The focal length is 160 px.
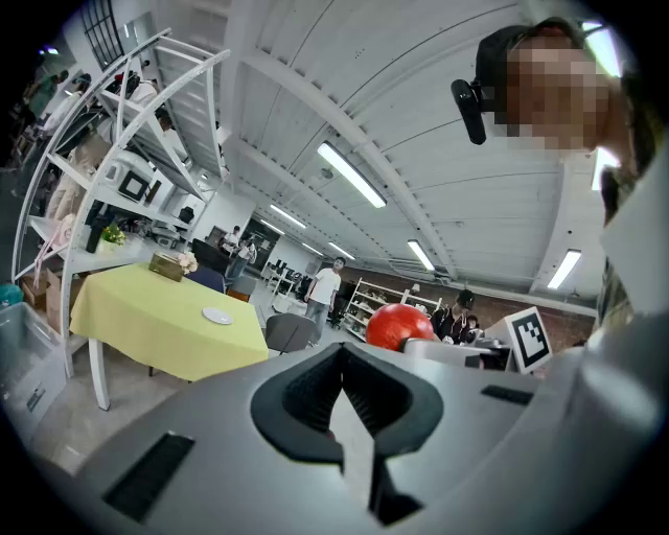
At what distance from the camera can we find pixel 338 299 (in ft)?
16.337

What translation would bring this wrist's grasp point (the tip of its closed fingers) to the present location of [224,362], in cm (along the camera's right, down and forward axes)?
(-45.3, 33.1, 38.1)

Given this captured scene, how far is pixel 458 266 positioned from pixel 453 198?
227.7cm

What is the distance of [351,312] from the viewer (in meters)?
5.069

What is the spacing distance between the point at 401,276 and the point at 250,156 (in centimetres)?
502.0

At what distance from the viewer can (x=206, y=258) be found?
138.1cm

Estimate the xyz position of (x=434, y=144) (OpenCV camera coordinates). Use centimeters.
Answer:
(106.8, -132.2, 130.5)

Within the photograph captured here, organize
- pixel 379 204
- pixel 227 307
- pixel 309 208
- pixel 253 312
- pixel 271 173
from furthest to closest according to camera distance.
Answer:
pixel 309 208, pixel 271 173, pixel 379 204, pixel 253 312, pixel 227 307

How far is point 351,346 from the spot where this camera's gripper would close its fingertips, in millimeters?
12

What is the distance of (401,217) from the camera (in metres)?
2.872

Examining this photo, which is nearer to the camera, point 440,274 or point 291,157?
point 291,157

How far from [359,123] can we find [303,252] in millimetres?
4526

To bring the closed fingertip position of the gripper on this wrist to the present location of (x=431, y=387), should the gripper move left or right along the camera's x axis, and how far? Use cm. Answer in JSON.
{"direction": "right", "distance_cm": 3.5}

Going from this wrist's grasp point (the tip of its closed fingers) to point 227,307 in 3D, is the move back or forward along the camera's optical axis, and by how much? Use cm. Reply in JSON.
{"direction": "forward", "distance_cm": 71.4}

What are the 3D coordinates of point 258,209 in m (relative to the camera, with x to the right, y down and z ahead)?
(-2.715, -1.966, 5.028)

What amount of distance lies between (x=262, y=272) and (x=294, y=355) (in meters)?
6.014

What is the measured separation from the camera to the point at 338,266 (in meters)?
2.917

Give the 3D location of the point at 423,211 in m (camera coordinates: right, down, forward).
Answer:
(1.461, -0.904, 2.366)

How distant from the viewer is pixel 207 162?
1.509m

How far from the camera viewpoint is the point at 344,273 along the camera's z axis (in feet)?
18.335

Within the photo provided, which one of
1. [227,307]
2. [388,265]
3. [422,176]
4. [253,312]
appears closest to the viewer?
[227,307]

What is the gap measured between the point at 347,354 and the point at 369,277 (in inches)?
202.89

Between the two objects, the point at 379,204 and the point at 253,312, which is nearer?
the point at 253,312

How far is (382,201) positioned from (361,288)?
11.490 feet

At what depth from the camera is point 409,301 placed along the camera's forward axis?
13.560 feet

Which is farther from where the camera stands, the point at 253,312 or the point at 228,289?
the point at 228,289

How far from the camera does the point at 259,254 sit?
5.437 meters
